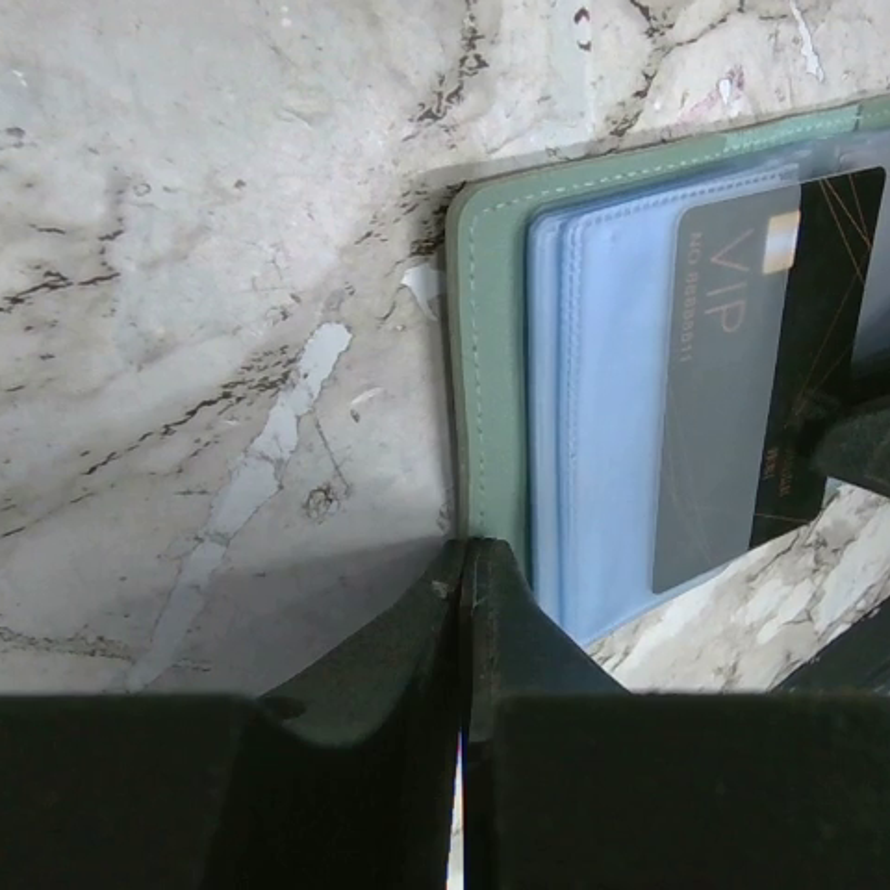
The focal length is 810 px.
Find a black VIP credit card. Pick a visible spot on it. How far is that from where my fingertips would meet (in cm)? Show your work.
Where the fingertips would meet: at (468, 555), depth ≈ 14.9 cm
Black VIP credit card: at (775, 245), depth ≈ 15.2 cm
Forward = object depth - fingertip depth = 15.2 - 14.9 = 0.3 cm
Right of the fingertips ≈ 5.8 cm
Down from the fingertips ≈ -5.8 cm
Distance = sqrt(forward^2 + right^2 + down^2) = sqrt(0.3^2 + 5.8^2 + (-5.8)^2) = 8.2 cm
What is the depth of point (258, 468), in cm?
11.9
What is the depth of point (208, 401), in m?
0.110
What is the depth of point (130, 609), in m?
0.116
